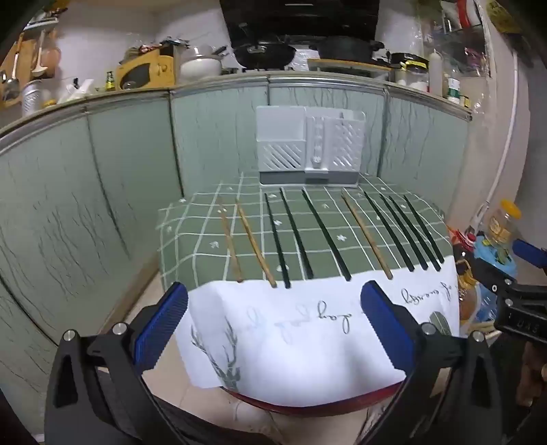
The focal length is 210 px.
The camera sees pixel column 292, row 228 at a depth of 33 cm.
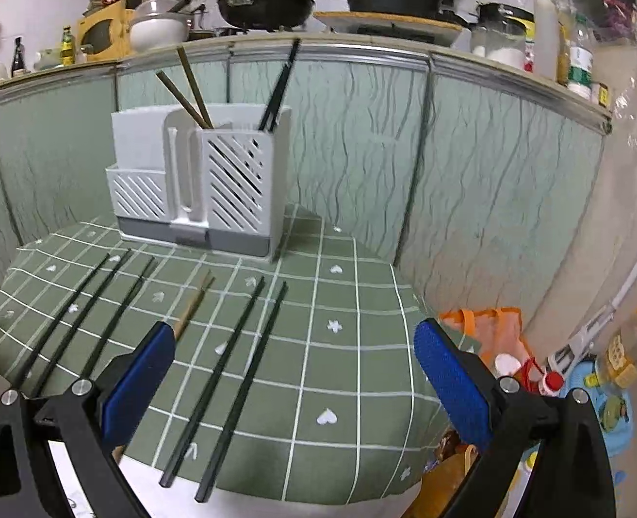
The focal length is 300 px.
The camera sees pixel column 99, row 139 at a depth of 69 cm.
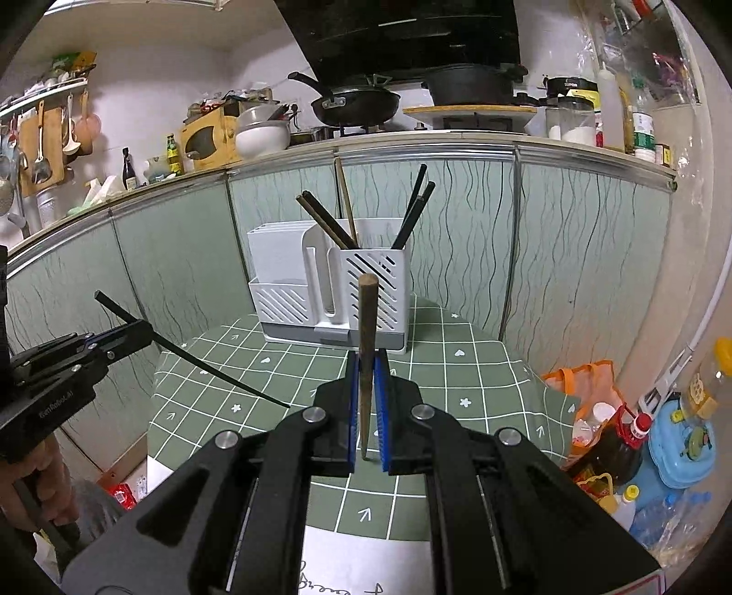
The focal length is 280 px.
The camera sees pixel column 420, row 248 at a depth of 69 cm.
